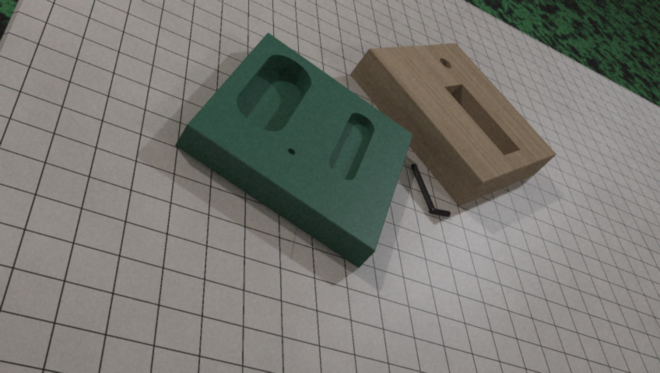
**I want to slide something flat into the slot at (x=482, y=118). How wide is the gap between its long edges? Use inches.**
1.0 inches

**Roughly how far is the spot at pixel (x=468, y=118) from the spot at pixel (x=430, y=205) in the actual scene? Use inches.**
3.4 inches

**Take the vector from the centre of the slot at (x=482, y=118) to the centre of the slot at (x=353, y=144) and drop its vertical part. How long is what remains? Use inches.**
5.2 inches

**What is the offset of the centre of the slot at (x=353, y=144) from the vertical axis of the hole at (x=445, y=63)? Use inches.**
6.1 inches

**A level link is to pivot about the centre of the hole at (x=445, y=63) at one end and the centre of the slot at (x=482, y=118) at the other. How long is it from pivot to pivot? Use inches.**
2.2 inches

